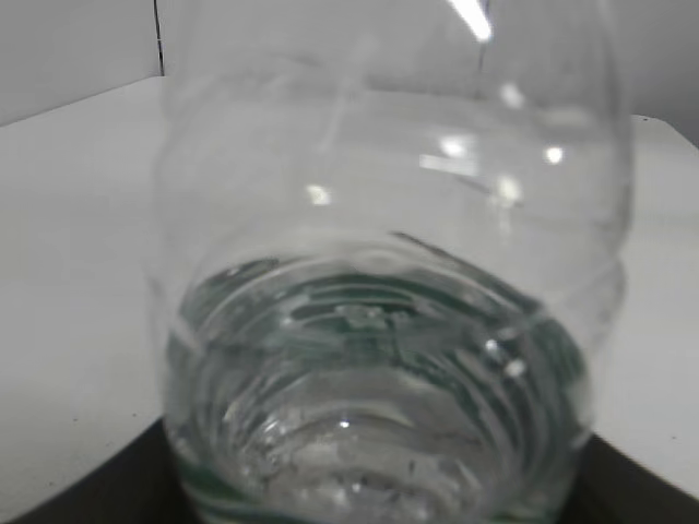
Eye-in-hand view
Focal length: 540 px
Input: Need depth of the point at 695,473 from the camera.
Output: 17.9 centimeters.
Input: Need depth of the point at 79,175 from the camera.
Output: 37.0 centimeters.
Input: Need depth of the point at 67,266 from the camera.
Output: 27.4 centimeters.
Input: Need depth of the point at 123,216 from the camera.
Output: 32.1 centimeters.
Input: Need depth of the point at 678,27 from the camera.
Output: 51.0 centimeters.
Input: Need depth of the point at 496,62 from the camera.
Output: 51.3 centimeters.
